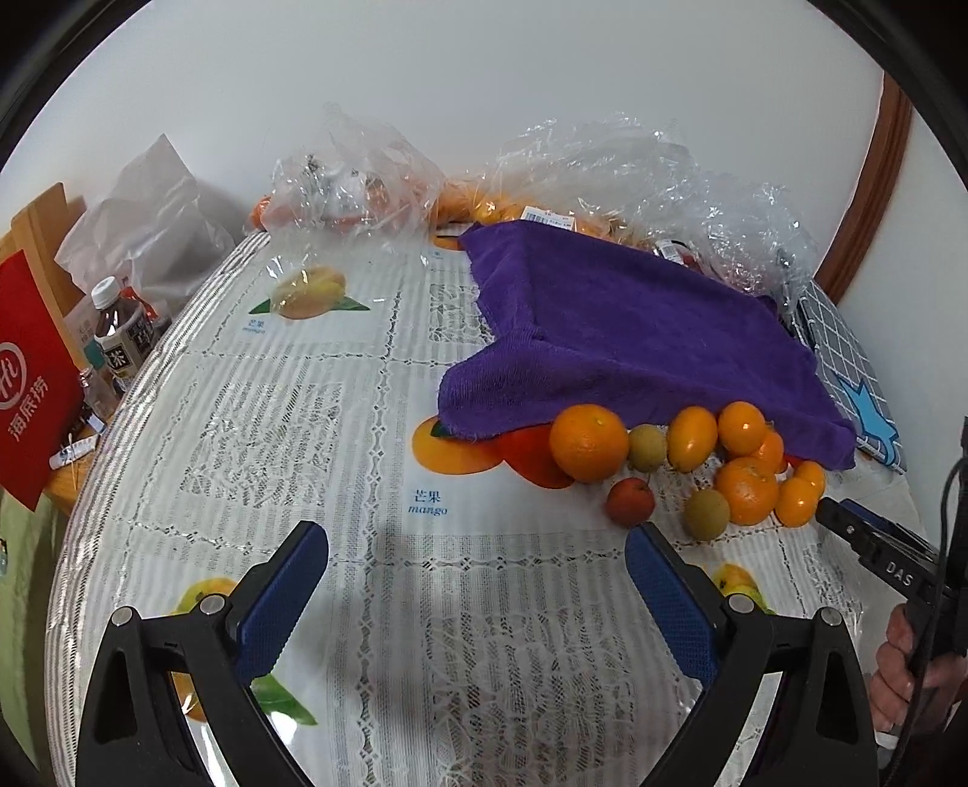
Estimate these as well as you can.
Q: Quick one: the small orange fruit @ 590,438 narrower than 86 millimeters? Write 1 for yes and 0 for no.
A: 1
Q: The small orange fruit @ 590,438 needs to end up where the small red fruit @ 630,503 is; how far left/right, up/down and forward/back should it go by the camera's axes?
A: 19 millimeters to the right, 31 millimeters down, 7 millimeters back
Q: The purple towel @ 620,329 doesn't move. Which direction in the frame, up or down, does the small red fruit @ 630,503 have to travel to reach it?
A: up
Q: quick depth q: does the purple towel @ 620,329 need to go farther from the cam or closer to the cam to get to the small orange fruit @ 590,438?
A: closer
